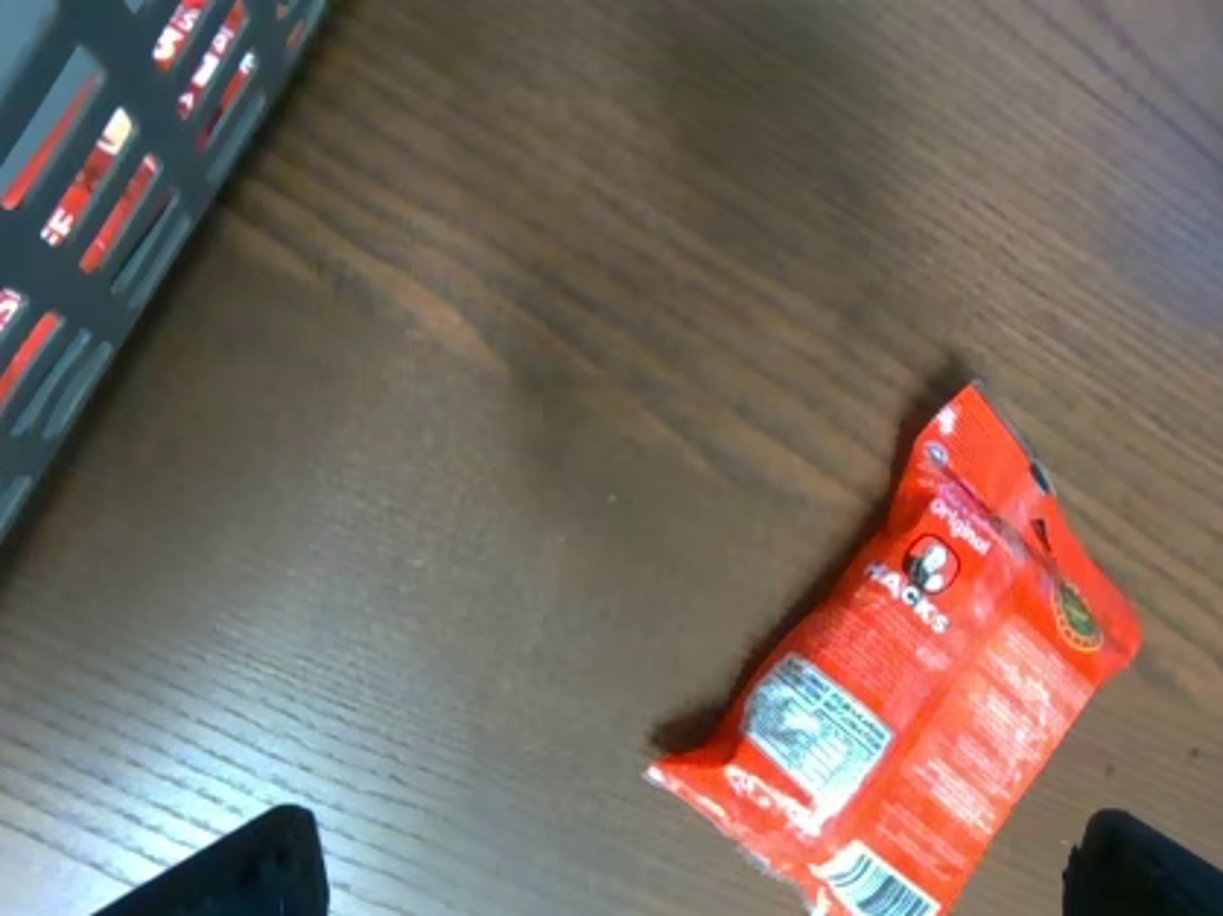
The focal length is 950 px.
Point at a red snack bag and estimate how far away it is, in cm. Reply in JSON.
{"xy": [894, 727], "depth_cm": 29.2}
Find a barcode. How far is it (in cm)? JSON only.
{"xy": [874, 891], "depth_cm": 29.7}
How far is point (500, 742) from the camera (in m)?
0.297
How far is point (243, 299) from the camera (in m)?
0.280
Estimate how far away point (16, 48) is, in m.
0.123
